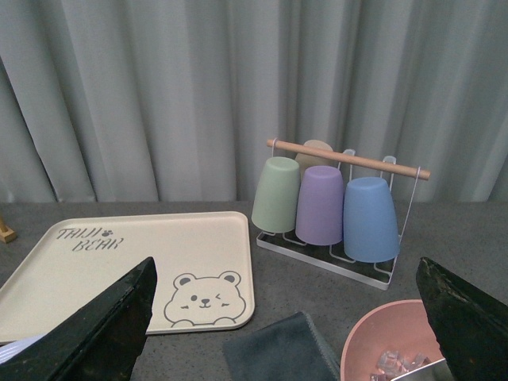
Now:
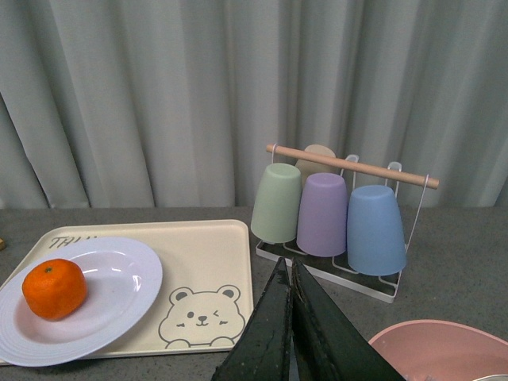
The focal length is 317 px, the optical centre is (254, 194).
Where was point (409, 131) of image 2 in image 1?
[405, 128]
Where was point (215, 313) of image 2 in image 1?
[217, 297]
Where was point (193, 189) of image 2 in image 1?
[196, 183]
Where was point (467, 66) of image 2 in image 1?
[460, 64]
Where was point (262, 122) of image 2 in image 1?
[262, 119]
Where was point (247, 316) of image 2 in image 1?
[247, 299]
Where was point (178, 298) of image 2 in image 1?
[181, 283]
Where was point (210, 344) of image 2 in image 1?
[213, 324]
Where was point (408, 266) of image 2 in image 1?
[402, 256]
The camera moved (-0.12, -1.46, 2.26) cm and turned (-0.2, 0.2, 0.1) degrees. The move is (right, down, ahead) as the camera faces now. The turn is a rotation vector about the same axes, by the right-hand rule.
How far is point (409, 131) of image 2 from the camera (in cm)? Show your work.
Match in image 1: (405, 128)
Lens distortion: small
Corrected for the turn = (405, 128) rotated by (0.2, -0.2, -0.1) degrees = (404, 127)
Shift in x = 404 − 409 = -5 px, too small to triangulate
Estimated depth ≈ 64.5 cm
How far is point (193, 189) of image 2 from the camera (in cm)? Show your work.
Match in image 1: (196, 183)
Lens distortion: small
Corrected for the turn = (196, 183) rotated by (0.2, -0.2, -0.1) degrees = (195, 182)
Shift in y = 182 − 189 = -7 px, too small to triangulate
Estimated depth ≈ 65.7 cm
